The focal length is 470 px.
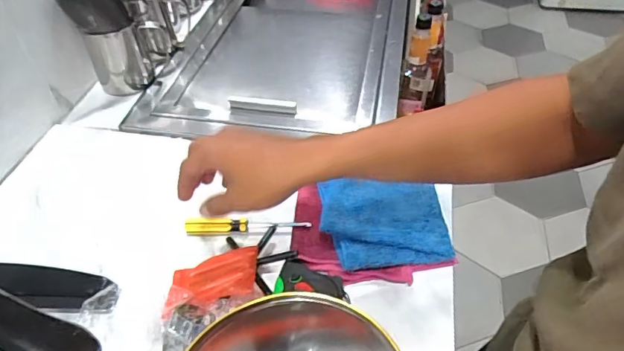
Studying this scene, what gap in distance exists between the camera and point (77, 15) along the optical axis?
0.657m

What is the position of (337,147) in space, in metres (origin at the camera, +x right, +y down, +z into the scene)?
(0.022, -0.024, 0.397)

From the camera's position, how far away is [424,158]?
0.412 meters

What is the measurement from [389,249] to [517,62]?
2114mm

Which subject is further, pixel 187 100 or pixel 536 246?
pixel 536 246

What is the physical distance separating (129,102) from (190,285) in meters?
0.377

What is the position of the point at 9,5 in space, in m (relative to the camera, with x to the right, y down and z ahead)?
(-0.381, -0.214, 0.589)

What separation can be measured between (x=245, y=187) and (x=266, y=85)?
36.9 cm

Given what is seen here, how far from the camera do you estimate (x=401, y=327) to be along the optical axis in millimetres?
467

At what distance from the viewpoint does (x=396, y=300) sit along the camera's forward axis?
48.6cm

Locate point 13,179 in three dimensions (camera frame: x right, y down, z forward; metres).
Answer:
(-0.400, 0.005, 0.627)

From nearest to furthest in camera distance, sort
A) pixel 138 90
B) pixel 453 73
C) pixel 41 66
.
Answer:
pixel 41 66
pixel 138 90
pixel 453 73

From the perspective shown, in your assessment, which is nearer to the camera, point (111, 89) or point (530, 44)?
point (111, 89)

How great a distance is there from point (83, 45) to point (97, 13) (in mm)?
81

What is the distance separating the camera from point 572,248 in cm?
178.3

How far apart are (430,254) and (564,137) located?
18.3 cm

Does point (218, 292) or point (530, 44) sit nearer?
point (218, 292)

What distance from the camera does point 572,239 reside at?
1.785 metres

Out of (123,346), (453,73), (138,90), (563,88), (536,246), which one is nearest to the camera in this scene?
(563,88)

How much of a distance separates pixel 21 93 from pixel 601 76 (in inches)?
26.34

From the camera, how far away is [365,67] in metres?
0.784

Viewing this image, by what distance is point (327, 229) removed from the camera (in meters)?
0.517

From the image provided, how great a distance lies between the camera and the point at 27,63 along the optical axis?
635 millimetres
